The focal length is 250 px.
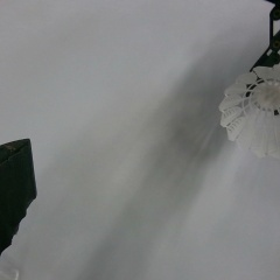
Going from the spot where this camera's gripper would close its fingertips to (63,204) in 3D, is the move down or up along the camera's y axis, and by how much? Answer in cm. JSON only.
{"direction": "down", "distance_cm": 5.3}

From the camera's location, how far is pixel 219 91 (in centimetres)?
33.4

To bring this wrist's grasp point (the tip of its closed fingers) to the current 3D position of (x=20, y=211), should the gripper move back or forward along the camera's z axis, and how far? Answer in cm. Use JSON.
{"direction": "back", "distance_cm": 3.5}

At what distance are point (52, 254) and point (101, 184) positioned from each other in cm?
7.4

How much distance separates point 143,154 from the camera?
0.890 feet

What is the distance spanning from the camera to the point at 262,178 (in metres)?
0.275

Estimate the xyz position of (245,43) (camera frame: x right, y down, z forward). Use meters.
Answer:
(0.164, -0.150, 0.395)

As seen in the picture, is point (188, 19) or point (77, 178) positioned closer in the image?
point (77, 178)

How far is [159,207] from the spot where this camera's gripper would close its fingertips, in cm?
14.2

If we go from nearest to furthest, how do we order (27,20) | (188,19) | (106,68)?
(106,68) < (27,20) < (188,19)

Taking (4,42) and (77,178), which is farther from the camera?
(4,42)

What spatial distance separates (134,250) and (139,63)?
23.5 cm

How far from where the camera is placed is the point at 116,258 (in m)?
0.215

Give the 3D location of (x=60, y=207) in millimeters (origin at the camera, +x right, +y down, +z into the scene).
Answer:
(-74, 62, 232)

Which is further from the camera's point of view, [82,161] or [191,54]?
[191,54]

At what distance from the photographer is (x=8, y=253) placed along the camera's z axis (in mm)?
207

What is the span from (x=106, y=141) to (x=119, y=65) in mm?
119

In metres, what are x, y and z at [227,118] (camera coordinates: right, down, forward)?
(0.066, -0.016, 0.192)

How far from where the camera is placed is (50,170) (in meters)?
0.249

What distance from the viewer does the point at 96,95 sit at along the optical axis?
1.004 feet

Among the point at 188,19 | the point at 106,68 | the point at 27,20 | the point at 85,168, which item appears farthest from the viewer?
the point at 188,19

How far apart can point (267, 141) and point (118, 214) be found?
0.141 meters

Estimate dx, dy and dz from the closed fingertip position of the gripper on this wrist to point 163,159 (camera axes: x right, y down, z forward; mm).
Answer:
(18, 13, 158)

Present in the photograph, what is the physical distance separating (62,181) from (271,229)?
0.208 metres

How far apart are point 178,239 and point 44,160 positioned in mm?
150

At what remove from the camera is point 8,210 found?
2.87 inches

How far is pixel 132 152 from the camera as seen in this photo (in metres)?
0.271
